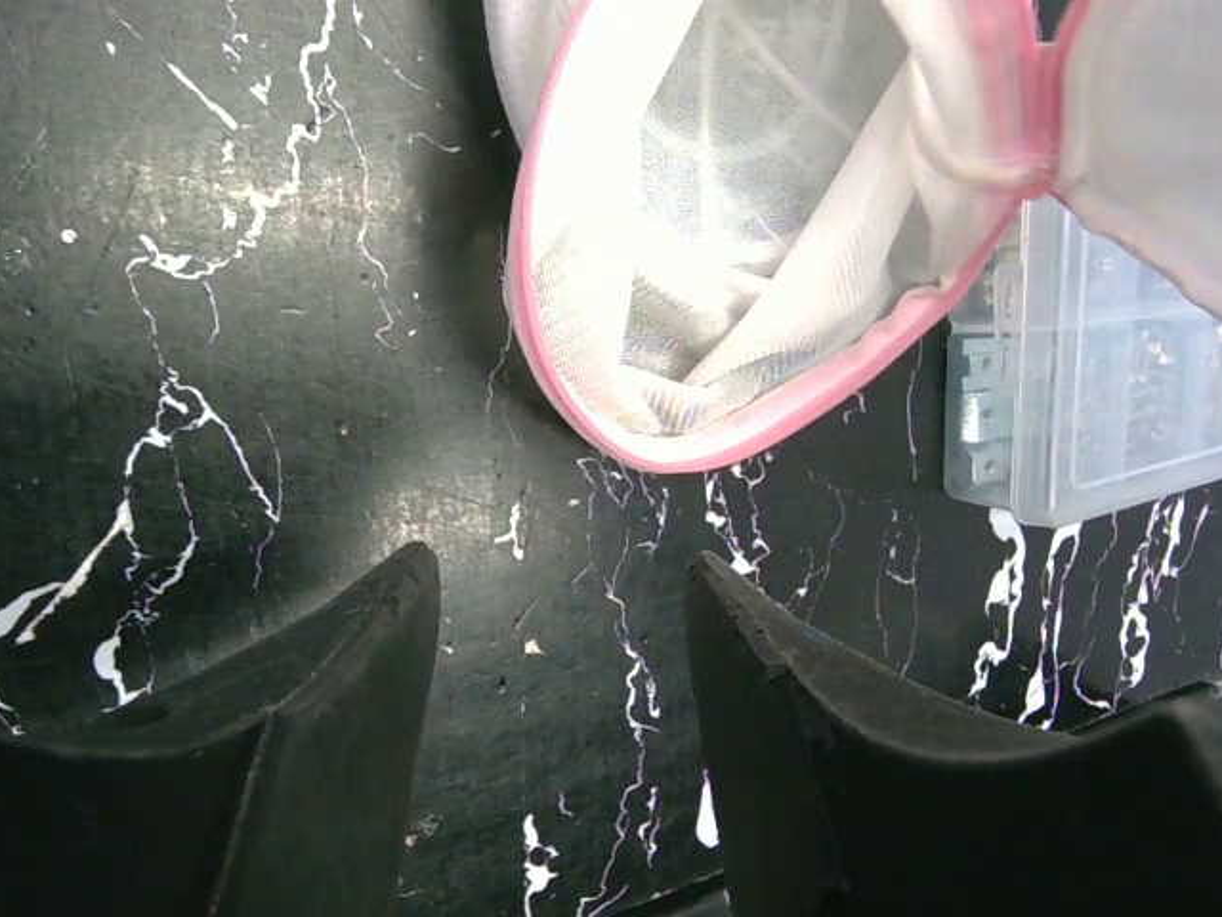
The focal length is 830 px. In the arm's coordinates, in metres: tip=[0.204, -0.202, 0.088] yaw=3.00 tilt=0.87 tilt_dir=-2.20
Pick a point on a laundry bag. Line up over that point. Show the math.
Laundry bag: at (791, 151)
Spot straight below the gripper: (422, 500)
Error right in the image ≈ 0.118 m
Error up in the image ≈ 0.100 m
Image right, in the arm's axes = (cos(yaw), sin(yaw)) = (cos(3.00), sin(3.00)) = (-0.990, 0.141)
Image up, in the arm's axes = (-sin(yaw), cos(yaw)) = (-0.141, -0.990)
Move = error right × image right + error up × image up = 0.118 × (-0.990, 0.141) + 0.100 × (-0.141, -0.990) = (-0.131, -0.082) m
Goal = tip + move = (0.204, -0.202) + (-0.131, -0.082) = (0.073, -0.284) m
Length of the move = √((-0.131)² + (-0.082)²) = 0.155 m
Lined up to begin with (within 0.02 m)? 0.155 ≥ 0.02, so no
